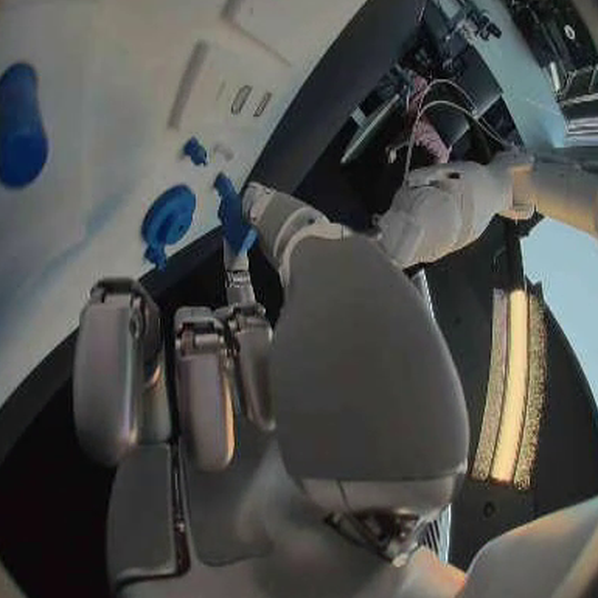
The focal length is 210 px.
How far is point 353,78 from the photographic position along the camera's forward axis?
293 millimetres

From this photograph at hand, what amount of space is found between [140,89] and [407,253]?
27.1 cm

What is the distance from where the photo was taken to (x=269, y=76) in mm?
140

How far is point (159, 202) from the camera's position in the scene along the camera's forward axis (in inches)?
5.79

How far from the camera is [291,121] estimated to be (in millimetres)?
261

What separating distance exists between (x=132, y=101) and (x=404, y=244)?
268 millimetres

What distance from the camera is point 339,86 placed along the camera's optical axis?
0.281 meters

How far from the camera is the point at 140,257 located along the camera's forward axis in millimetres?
182

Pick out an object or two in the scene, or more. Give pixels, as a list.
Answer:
- small blue peg (233, 215)

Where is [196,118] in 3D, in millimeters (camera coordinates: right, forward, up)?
(-70, 114, 100)

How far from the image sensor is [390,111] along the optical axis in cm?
113.8

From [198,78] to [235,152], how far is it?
118 millimetres

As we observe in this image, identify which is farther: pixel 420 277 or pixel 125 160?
pixel 420 277

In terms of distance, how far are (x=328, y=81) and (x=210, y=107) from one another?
220 millimetres

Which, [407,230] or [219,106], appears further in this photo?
[407,230]

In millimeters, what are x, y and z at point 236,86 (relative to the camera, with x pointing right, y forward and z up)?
(-44, 120, 126)

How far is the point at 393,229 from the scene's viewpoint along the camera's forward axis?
242mm

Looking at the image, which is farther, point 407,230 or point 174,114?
point 407,230
